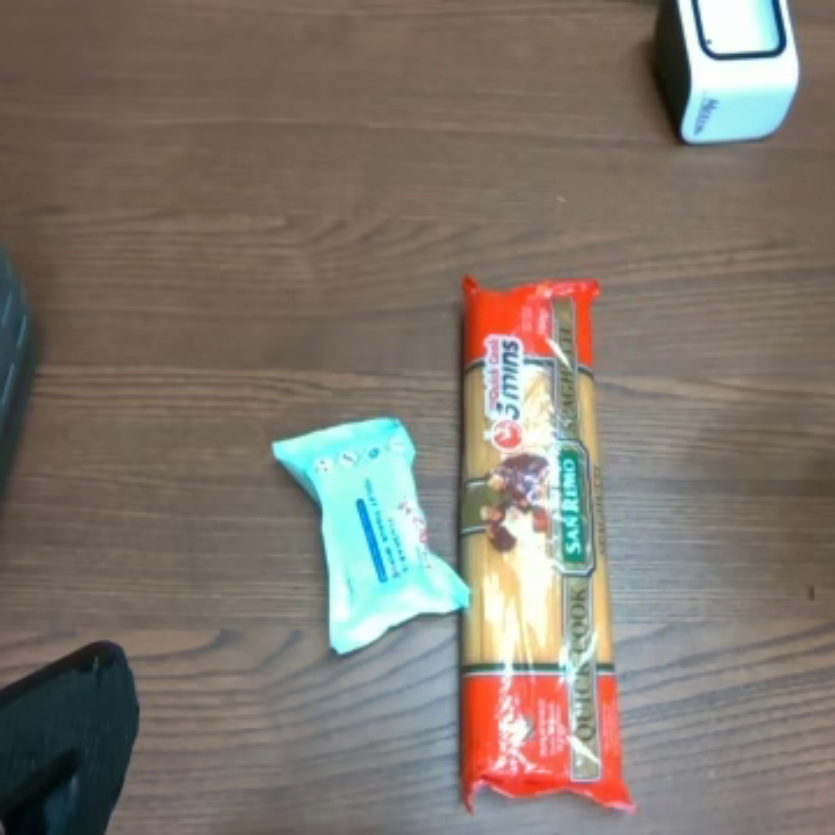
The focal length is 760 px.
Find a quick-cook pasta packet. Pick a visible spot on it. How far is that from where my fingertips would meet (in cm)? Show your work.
Where the fingertips would meet: at (512, 686), depth ≈ 9.5 cm
Quick-cook pasta packet: at (541, 706), depth ≈ 38.7 cm
Forward = object depth − fingertip depth = 38.7 − 9.5 = 29.2 cm
Right of the fingertips ≈ 1.2 cm
Down from the fingertips ≈ 11.4 cm
Distance = √(forward² + right² + down²) = √(29.2² + 1.2² + 11.4²) = 31.4 cm
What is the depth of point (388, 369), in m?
0.49
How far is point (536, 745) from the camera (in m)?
0.38
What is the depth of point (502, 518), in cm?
42.3
